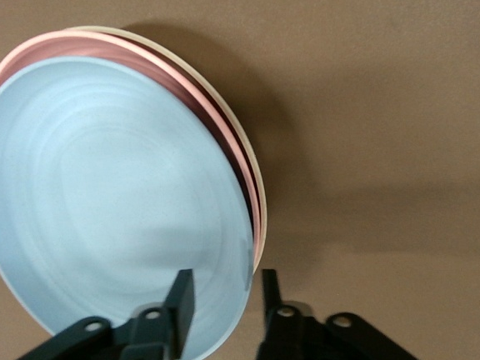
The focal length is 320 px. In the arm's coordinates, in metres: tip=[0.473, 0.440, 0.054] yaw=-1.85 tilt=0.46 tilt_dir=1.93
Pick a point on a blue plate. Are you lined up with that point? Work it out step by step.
Blue plate: at (109, 193)
Spot straight below the gripper: (234, 273)
Gap right in the picture ≈ -0.090 m
Gap up in the picture ≈ 0.027 m
Picture right, in the arm's axes = (cos(yaw), sin(yaw)) = (cos(-1.85), sin(-1.85)) = (-0.276, -0.961)
Picture up, in the arm's axes = (-sin(yaw), cos(yaw)) = (0.961, -0.276)
Move = gap right × picture right + gap up × picture up = -0.090 × (-0.276, -0.961) + 0.027 × (0.961, -0.276) = (0.051, 0.079) m
New position = tip + move = (0.473, 0.440) + (0.051, 0.079) = (0.524, 0.519) m
Length of the move = √(0.051² + 0.079²) = 0.094 m
Lined up (within 0.02 m)? 0.094 ≥ 0.02, so no
